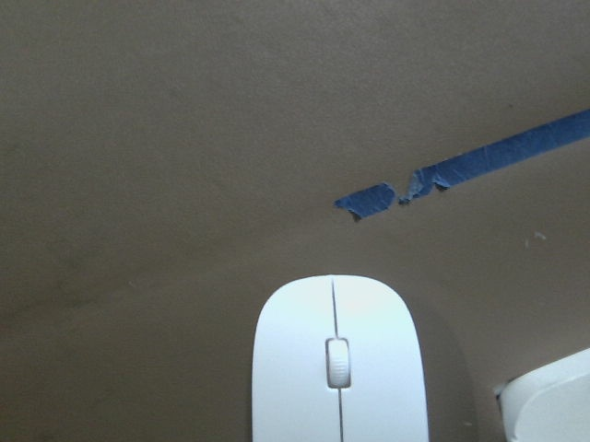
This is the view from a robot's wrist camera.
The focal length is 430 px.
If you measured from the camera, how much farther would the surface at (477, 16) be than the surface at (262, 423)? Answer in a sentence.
The distance from the camera to the surface at (477, 16) minus the distance to the surface at (262, 423) comes out to 2.3cm.
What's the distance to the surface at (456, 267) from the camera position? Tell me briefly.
The surface at (456, 267) appears at a camera distance of 15.9cm.
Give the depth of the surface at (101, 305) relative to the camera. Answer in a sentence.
The estimated depth of the surface at (101, 305) from the camera is 15.9cm.
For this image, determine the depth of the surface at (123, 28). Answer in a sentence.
Seen from the camera, the surface at (123, 28) lies at a depth of 15.7cm.
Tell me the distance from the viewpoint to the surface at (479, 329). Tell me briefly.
The depth of the surface at (479, 329) is 15.9cm.
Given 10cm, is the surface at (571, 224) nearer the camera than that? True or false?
False
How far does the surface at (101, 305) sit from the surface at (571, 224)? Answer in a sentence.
The Euclidean distance from the surface at (571, 224) to the surface at (101, 305) measures 17.7cm.
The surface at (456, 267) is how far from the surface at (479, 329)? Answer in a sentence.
The vector from the surface at (479, 329) to the surface at (456, 267) has a length of 2.5cm.
